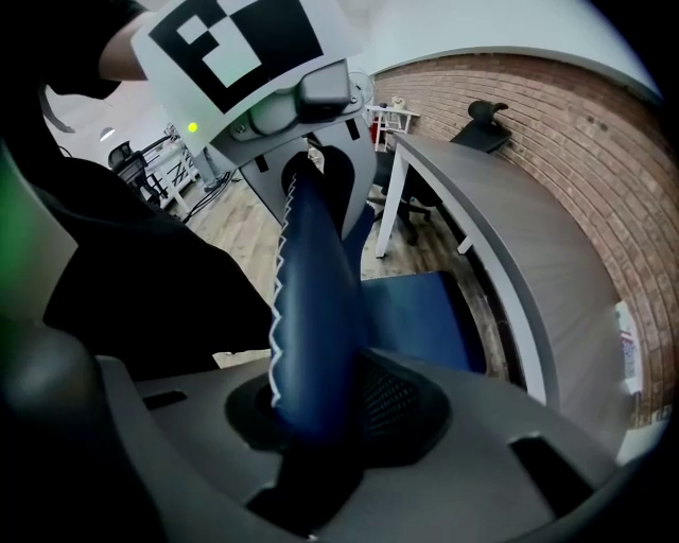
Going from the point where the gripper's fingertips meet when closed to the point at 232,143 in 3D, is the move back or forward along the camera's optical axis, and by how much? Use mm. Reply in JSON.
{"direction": "back", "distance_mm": 35}

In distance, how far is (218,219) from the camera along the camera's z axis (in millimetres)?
1382

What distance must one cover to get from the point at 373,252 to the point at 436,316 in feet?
2.398

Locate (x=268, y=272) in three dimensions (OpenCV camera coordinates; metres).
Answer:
(-0.471, 0.022, 1.028)

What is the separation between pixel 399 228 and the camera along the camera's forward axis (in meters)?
1.227

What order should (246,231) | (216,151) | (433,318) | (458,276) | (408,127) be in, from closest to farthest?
(216,151)
(433,318)
(458,276)
(246,231)
(408,127)

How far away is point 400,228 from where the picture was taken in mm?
1227

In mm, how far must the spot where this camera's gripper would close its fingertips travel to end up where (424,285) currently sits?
471

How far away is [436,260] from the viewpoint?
3.444 ft

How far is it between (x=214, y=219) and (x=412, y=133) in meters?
2.478

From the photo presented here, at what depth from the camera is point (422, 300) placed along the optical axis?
0.444 m

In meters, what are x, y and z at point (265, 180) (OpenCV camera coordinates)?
(-0.051, -0.061, 0.097)

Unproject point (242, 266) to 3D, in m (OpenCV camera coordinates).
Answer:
(-0.695, -0.015, 1.054)

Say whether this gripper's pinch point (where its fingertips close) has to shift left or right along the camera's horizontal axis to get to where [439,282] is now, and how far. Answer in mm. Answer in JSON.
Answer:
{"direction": "right", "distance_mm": 350}

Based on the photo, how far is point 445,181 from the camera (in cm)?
28.9

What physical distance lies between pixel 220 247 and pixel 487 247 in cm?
157.6

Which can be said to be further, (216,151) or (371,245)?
(371,245)

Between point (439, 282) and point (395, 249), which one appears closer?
point (439, 282)

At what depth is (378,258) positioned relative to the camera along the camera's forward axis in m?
1.070

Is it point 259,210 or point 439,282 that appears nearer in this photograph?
point 439,282

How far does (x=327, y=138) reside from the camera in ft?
0.294

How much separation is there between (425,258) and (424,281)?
0.675 metres

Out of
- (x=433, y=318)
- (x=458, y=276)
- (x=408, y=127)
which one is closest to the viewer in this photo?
(x=433, y=318)

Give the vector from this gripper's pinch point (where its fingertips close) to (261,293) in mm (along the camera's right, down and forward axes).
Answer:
(-478, 100, 835)

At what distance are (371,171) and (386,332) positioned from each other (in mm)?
376

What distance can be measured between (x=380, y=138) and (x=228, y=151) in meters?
3.300

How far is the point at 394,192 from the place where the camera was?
680 mm
